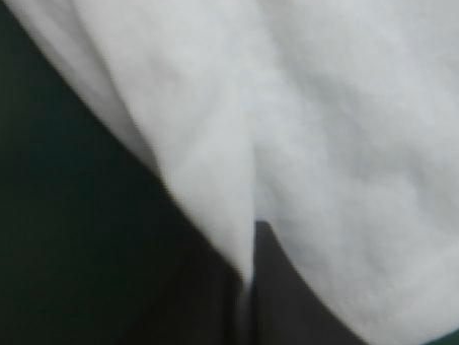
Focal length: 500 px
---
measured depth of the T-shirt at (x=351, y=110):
10.9 cm
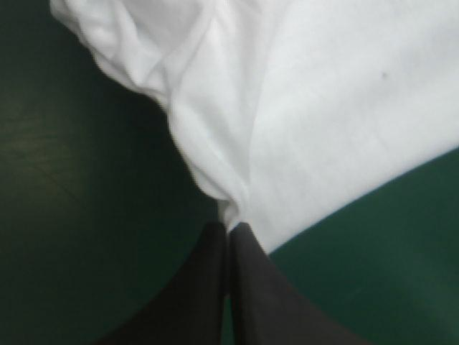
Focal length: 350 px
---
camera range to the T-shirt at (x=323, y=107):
16.5 cm
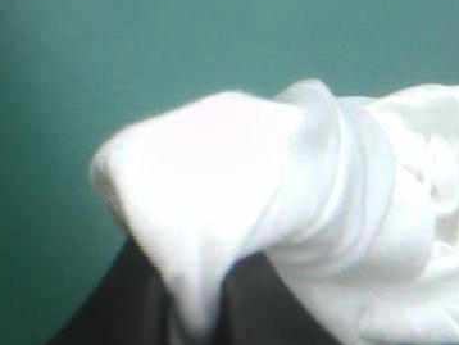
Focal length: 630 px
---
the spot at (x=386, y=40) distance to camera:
47.8 cm
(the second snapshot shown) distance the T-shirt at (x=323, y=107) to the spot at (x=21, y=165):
13.6 cm
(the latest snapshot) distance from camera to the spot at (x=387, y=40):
47.8 cm
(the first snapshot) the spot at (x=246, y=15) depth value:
10.1 cm
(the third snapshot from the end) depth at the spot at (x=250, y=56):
10.4 cm
